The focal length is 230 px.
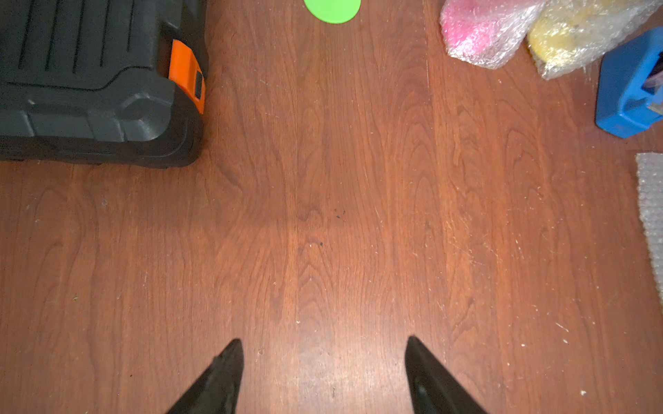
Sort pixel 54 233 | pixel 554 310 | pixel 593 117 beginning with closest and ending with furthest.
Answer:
pixel 54 233 → pixel 554 310 → pixel 593 117

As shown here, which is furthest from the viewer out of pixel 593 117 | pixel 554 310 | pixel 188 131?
pixel 593 117

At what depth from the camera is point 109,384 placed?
21.0cm

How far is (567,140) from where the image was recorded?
305 mm

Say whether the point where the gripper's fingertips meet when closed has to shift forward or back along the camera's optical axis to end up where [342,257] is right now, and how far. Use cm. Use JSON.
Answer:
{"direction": "forward", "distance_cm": 15.5}

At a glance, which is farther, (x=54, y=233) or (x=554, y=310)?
(x=554, y=310)

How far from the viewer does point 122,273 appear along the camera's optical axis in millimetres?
223

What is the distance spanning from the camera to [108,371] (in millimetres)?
211

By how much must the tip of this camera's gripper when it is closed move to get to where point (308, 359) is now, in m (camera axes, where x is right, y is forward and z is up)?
(-0.019, 0.138, -0.090)

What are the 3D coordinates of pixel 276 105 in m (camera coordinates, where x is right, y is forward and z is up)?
(-0.058, 0.262, 0.112)

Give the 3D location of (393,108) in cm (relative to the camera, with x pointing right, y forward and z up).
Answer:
(7.9, 28.0, 11.7)

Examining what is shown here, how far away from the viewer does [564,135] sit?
1.004 feet

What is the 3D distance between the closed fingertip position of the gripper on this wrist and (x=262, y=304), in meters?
0.159

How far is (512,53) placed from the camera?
0.289 meters

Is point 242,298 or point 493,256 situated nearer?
point 242,298

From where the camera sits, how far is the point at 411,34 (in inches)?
11.70

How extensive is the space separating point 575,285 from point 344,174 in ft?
1.011

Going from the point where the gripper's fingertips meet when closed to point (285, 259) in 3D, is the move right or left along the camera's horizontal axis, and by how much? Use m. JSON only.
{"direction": "left", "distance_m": 0.044}

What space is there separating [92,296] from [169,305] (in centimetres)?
7.0

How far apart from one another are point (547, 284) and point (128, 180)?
47.8 cm

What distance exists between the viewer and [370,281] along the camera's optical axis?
0.823 feet

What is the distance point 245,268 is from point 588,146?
45.8 centimetres

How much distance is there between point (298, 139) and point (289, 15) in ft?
0.482

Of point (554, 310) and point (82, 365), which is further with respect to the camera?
point (554, 310)

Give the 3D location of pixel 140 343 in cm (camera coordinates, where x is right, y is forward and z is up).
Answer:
(-17.6, 21.7, -11.6)

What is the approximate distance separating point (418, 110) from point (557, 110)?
0.198 metres

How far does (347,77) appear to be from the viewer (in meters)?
0.278
